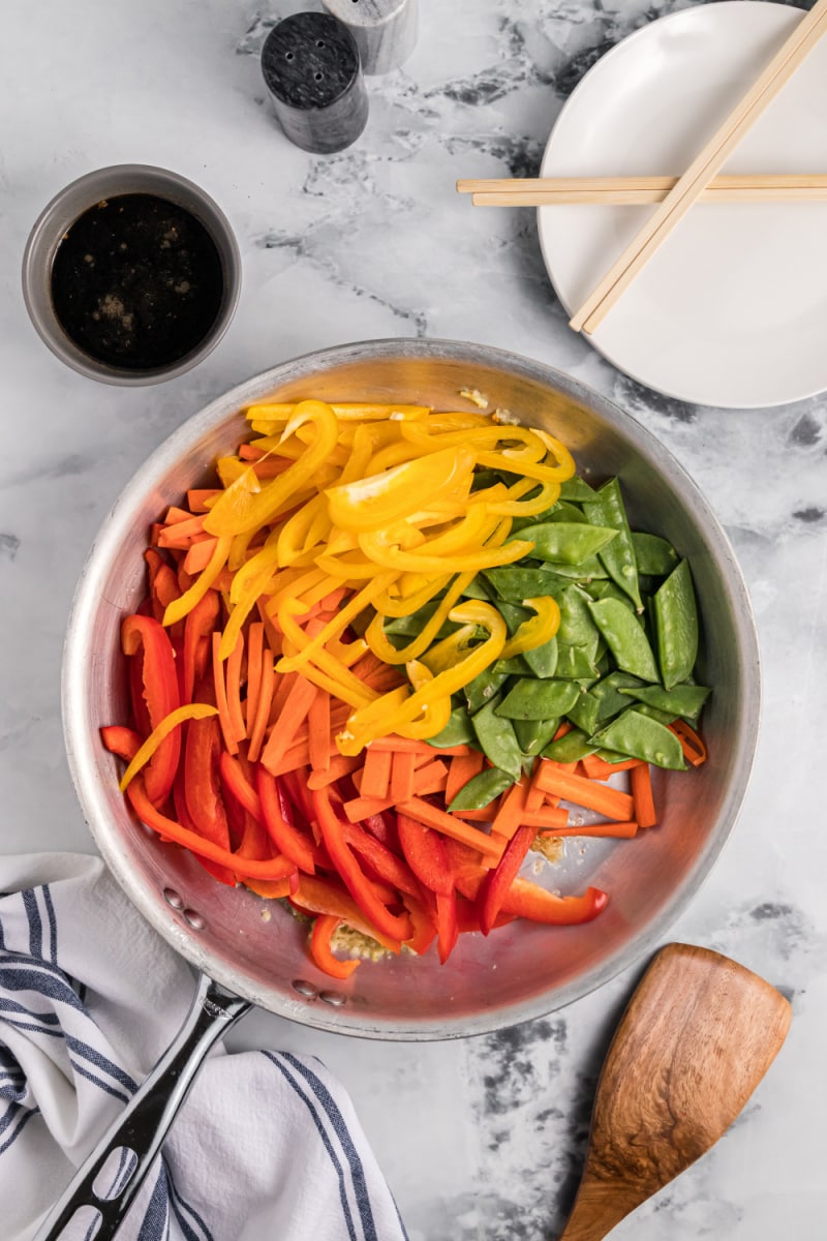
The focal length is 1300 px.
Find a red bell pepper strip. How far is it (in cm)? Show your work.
Pixel: (155, 695)
Edges: (145, 618), (165, 799)
Span in pixels = √((165 - 145)² + (799 - 618)²) = 182 px
True span ≈ 7.5 cm
Distance from the camera = focal length · true span / span in pixels = 1300 · 7.5 / 182 = 53.6 cm
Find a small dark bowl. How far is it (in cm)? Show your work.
Pixel: (67, 218)
Edges: (44, 340), (201, 188)
Span in pixels = √((201 - 44)² + (340 - 188)²) = 219 px
True span ≈ 9.2 cm
Distance from the camera = focal length · true span / span in pixels = 1300 · 9.2 / 219 = 54.6 cm
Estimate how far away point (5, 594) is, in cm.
60.2
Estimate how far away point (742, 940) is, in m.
0.614
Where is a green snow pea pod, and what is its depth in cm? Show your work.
Pixel: (676, 626)
Edges: (670, 689), (682, 560)
Span in pixels = √((682 - 670)² + (689 - 560)²) = 130 px
True span ≈ 5.6 cm
Distance from the camera = focal length · true span / span in pixels = 1300 · 5.6 / 130 = 56.0 cm
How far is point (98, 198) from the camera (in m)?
0.555
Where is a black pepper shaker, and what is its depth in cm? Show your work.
Pixel: (315, 81)
Edges: (298, 12), (334, 150)
Span in pixels = √((334 - 298)² + (150 - 12)²) = 143 px
True span ≈ 5.9 cm
Distance from the camera = focal length · true span / span in pixels = 1300 · 5.9 / 143 = 53.6 cm
